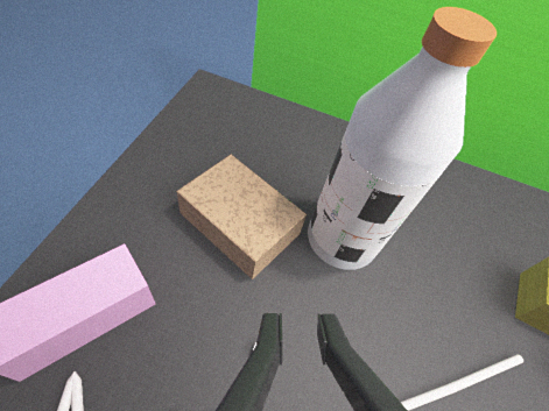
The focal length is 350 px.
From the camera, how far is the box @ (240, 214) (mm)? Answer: 290 mm
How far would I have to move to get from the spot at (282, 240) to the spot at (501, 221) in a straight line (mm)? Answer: 242 mm
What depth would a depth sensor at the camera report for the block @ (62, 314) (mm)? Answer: 227 mm
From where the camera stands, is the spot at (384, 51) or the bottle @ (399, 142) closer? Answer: The bottle @ (399, 142)
